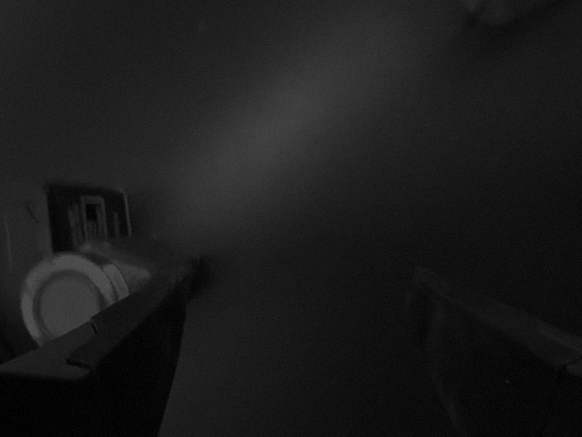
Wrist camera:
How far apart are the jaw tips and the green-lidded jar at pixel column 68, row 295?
Approx. 12.2 cm
